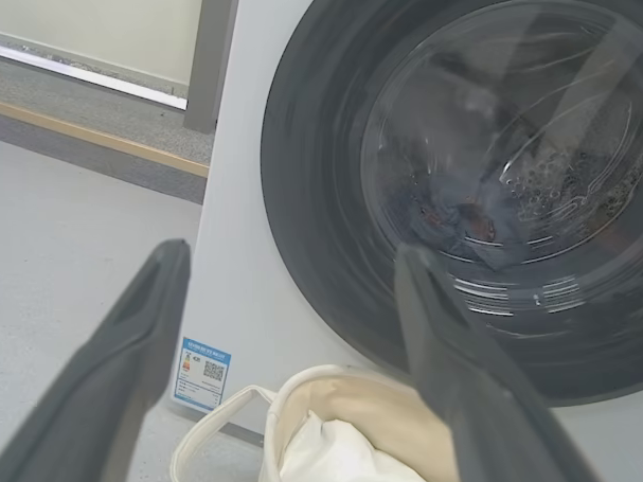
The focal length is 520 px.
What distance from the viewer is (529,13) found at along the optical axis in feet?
1.462

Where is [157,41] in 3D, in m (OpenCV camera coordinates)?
(-0.514, -0.621, 1.551)

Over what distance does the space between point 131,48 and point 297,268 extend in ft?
4.394

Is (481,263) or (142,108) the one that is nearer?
(481,263)

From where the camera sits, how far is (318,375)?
2.008 ft

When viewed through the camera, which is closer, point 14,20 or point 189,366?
point 189,366

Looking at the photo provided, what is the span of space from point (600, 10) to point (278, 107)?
291 mm

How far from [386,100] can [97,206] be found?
3.134 ft

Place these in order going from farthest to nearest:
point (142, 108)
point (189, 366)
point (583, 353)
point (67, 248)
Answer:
point (142, 108) → point (67, 248) → point (189, 366) → point (583, 353)

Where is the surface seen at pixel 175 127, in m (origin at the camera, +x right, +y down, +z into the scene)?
(-0.421, -0.326, 1.451)

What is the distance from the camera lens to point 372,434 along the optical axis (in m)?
0.652

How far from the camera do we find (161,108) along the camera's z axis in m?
1.549

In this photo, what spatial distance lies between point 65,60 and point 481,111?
1573 millimetres

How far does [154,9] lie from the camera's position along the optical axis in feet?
4.932

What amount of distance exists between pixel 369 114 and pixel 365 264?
155mm

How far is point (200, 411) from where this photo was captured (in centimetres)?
75.5

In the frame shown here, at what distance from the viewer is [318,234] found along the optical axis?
53.5 cm

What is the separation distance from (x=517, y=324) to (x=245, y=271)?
305 mm

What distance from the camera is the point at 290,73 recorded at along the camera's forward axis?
0.465 metres

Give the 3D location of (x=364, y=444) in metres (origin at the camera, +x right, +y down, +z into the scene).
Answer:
(0.050, 0.242, 0.643)

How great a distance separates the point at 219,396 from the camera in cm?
72.8

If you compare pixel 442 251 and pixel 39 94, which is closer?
pixel 442 251

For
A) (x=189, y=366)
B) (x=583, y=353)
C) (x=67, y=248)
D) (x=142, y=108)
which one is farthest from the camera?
(x=142, y=108)
